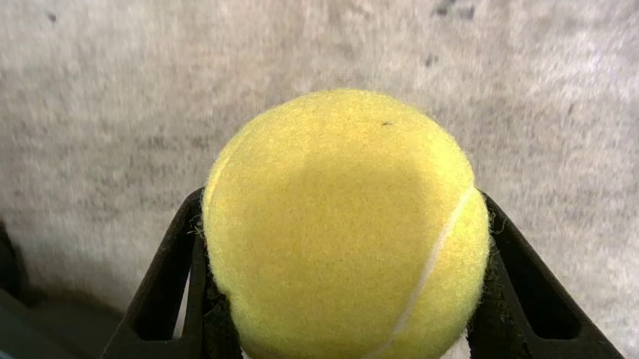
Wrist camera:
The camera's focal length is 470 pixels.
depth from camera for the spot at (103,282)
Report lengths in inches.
18 in
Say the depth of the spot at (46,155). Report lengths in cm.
43 cm
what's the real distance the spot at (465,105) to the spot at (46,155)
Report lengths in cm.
39 cm
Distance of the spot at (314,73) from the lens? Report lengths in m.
0.43 m
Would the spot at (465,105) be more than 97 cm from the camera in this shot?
nope
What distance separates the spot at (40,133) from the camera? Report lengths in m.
0.43 m
